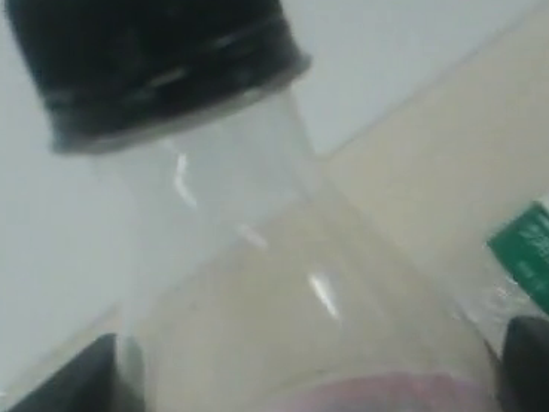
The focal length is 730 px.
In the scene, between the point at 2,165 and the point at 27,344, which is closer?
the point at 2,165

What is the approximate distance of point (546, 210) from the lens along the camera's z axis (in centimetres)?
39.6

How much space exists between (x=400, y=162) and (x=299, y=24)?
135 millimetres

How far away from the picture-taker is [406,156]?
0.55 meters

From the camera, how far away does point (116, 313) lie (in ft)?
2.24

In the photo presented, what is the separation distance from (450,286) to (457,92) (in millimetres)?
154

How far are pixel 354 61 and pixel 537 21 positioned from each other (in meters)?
0.14

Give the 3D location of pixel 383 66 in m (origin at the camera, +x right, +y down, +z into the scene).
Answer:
(0.080, -0.103, 0.538)

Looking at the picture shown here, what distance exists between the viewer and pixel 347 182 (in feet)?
1.89

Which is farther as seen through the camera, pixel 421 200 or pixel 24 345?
pixel 24 345

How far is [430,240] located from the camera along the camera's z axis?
0.51 meters

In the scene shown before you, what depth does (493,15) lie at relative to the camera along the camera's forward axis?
53.0cm

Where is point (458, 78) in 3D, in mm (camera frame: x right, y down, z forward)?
(140, -97, 552)

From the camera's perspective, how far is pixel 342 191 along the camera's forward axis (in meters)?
0.58

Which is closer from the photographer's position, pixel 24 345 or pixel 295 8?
pixel 295 8

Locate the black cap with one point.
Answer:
[153, 26]

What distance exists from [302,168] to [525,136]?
0.18 meters

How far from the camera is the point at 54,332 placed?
704 mm
